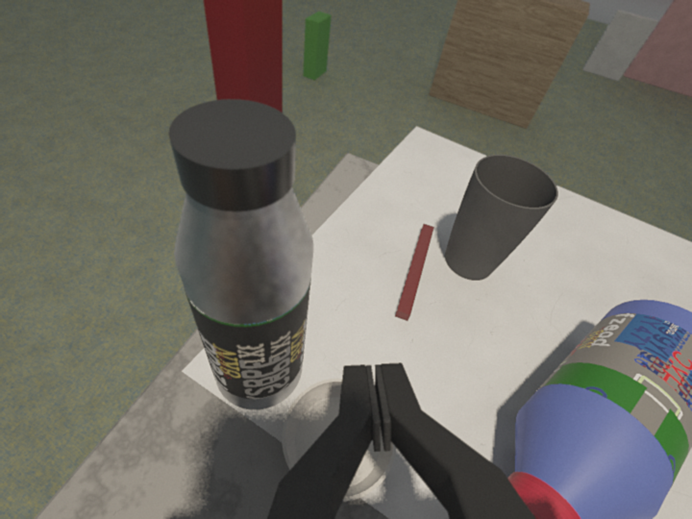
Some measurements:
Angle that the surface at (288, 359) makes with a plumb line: 0 deg
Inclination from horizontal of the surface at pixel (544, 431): 61 deg
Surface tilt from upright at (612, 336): 39 deg
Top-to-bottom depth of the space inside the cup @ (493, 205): 6.7 cm
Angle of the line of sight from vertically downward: 40 deg
